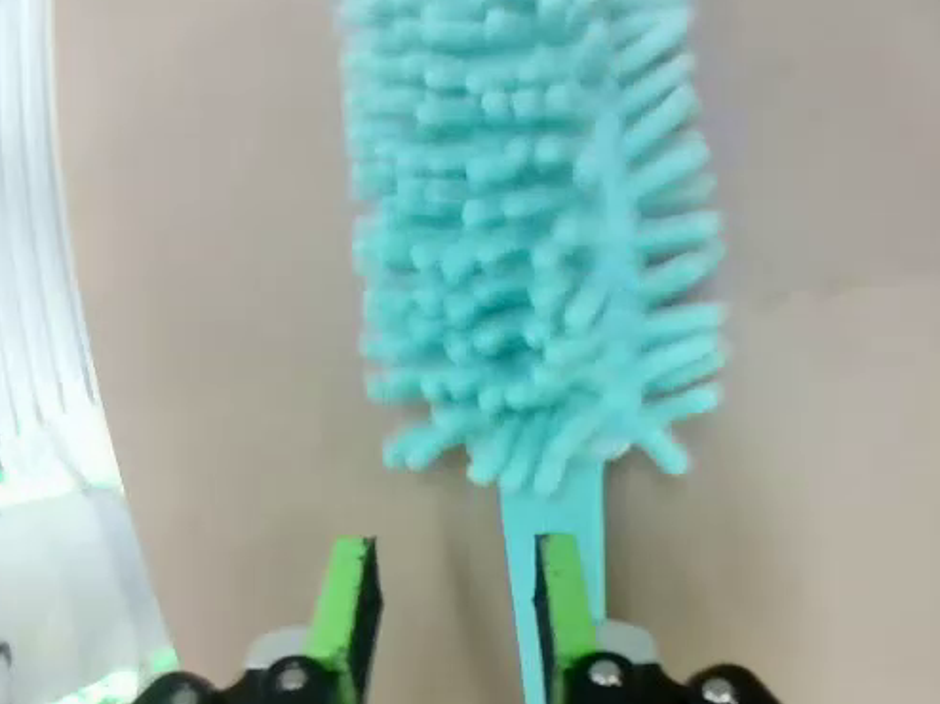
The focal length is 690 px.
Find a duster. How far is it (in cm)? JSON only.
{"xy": [531, 212], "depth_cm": 21.1}
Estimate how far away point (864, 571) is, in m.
0.205
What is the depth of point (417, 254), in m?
0.221
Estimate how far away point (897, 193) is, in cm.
19.7
